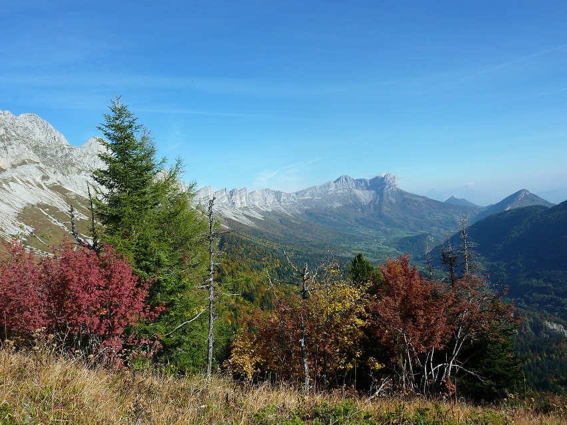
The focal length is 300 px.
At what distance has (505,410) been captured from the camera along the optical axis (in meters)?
6.77

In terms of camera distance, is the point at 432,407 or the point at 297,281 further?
the point at 297,281

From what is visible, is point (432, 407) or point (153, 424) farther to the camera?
point (432, 407)

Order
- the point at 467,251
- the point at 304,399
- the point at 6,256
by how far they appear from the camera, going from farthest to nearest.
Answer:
the point at 467,251
the point at 6,256
the point at 304,399

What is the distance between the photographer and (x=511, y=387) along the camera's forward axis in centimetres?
1927

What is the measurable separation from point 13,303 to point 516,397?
1624 cm

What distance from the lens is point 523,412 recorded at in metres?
6.55

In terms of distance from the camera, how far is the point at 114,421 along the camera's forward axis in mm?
3806

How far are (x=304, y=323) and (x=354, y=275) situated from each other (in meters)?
15.2

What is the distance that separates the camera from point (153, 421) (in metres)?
4.03

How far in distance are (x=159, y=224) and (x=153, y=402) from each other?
14627mm

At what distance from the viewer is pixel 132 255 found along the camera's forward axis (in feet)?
47.4

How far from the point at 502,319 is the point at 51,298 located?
18.3m

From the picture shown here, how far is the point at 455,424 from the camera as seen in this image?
210 inches

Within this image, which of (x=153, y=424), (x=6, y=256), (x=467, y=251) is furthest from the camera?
(x=467, y=251)

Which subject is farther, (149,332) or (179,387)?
(149,332)

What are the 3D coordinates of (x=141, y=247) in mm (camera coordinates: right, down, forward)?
(-7232, 1817, 15058)

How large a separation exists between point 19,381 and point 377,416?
5.84 m

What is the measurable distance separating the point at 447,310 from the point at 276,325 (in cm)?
829

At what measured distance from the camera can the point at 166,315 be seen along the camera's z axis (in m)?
15.9

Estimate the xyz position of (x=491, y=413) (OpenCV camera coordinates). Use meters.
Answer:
(4.16, 4.04, 5.93)

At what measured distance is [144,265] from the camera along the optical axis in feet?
49.0

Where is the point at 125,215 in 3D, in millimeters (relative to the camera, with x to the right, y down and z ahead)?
(-8276, 159, 15488)
